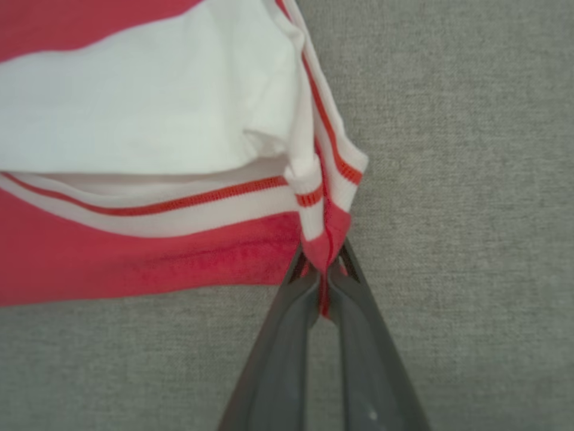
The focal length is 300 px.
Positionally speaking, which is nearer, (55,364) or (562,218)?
(562,218)

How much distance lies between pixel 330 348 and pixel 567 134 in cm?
11.4

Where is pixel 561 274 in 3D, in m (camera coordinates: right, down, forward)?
(0.092, 0.020, 0.090)

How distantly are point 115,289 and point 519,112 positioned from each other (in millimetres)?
162

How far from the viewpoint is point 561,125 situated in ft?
0.32

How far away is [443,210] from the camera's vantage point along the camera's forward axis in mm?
99

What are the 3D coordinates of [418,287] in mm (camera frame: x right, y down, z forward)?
(45, 24, 97)

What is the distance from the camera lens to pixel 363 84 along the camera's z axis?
0.11 metres

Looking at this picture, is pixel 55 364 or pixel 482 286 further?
pixel 55 364

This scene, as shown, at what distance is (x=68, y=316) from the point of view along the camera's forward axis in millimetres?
116

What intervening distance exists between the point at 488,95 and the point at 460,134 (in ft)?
0.07

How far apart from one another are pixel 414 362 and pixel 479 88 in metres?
0.10

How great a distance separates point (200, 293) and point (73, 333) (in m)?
0.05

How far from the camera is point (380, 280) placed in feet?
0.32

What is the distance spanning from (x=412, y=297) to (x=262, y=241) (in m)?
0.05

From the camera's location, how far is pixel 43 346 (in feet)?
0.38

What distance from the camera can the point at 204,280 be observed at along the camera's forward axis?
107 millimetres

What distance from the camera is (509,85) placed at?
103 millimetres

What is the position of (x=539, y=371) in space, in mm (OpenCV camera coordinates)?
(82, 51, 87)

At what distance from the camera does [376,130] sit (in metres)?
0.11
